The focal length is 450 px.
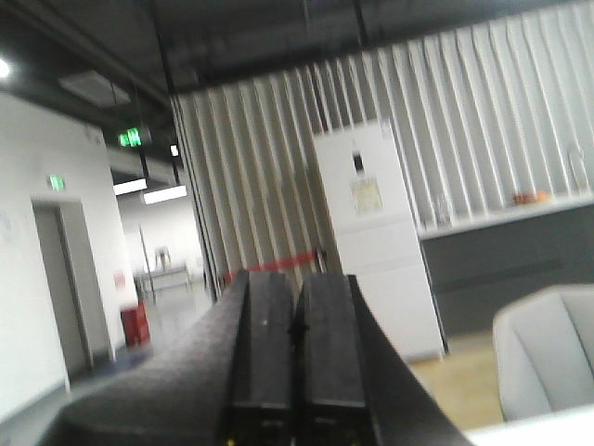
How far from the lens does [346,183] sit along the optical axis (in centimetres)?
330.9

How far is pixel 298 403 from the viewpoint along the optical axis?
7.3 cm

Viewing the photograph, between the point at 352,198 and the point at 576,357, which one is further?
the point at 352,198

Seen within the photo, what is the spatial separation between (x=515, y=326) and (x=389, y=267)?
2.202 metres

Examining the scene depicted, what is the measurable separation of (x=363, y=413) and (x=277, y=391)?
1.4 centimetres

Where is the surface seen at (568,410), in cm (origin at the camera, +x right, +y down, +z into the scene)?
(58.9, 45.2, 99.5)

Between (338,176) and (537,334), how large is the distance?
7.611ft

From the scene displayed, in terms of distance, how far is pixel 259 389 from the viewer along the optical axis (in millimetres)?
74

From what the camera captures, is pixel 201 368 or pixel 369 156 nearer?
pixel 201 368

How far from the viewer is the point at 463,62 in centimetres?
388.8

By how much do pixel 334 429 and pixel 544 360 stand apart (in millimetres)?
1160

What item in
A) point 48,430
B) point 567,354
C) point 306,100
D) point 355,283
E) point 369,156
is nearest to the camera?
point 48,430

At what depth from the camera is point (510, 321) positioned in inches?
42.71

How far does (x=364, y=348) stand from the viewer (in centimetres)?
8.4

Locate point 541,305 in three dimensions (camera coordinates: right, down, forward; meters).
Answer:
(0.587, 0.247, 1.106)

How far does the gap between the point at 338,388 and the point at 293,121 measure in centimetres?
407.1

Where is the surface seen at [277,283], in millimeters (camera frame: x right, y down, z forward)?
(-5, 19, 107)

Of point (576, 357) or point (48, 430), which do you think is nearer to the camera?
point (48, 430)

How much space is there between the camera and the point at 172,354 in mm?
77

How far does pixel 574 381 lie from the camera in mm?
1027

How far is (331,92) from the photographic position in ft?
13.281

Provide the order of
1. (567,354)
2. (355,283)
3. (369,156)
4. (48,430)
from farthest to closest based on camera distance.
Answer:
(369,156), (567,354), (355,283), (48,430)
